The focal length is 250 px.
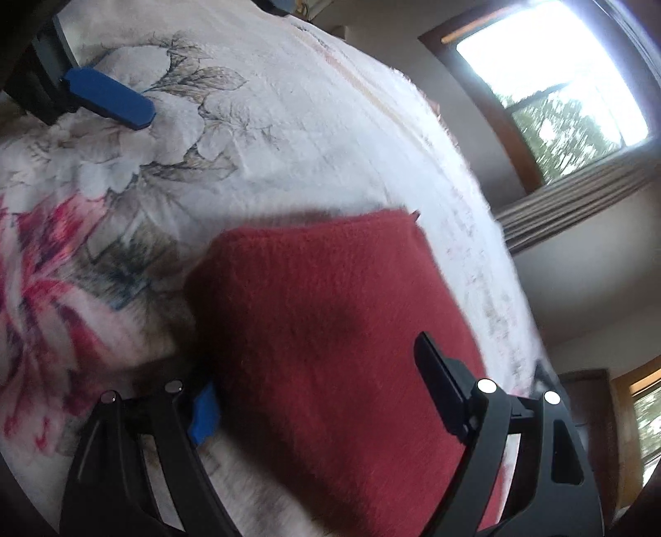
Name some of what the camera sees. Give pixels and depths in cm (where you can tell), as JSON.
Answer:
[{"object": "red cloth", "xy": [330, 330]}, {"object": "blanket", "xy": [309, 123], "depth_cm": 17.5}]

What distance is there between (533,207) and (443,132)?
2.933 ft

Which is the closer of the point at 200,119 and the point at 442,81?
the point at 200,119

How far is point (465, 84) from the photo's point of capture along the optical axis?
1220 mm

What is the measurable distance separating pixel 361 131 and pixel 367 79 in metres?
0.316

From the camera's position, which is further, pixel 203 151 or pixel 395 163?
pixel 395 163

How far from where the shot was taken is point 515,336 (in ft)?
1.891

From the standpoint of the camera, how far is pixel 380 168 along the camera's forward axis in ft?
0.846

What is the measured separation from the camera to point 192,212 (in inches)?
3.22

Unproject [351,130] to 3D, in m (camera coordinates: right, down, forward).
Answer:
(0.021, -0.149, 0.239)

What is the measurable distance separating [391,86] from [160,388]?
2.653 feet

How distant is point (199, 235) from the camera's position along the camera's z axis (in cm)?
8.3

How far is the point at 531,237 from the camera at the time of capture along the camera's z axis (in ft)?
4.130

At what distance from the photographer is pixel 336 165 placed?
0.180 m

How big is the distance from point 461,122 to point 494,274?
1.349 metres

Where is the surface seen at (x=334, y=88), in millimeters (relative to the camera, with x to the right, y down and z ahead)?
(4, -235, 264)

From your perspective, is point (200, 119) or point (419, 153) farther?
point (419, 153)

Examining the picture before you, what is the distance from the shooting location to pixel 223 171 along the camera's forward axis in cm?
9.8
